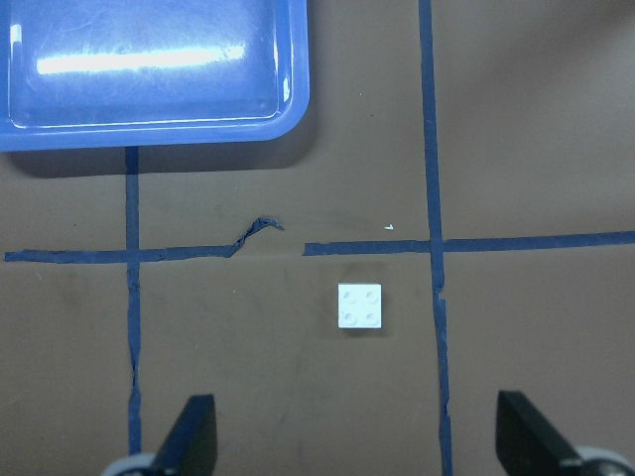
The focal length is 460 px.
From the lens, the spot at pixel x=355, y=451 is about 0.347 m away.
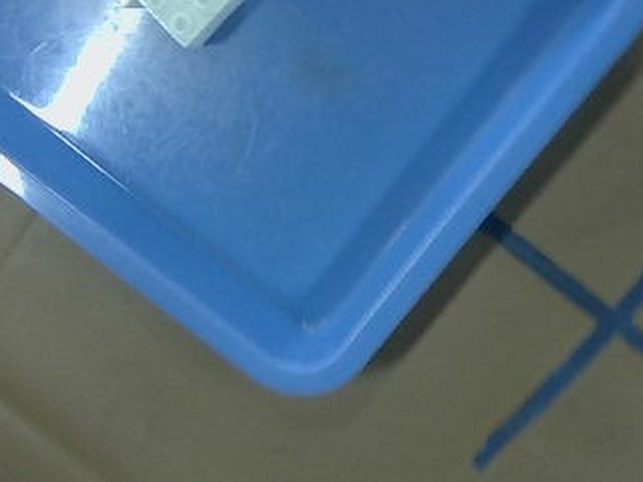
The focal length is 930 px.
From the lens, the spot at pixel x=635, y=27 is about 0.356 m away.
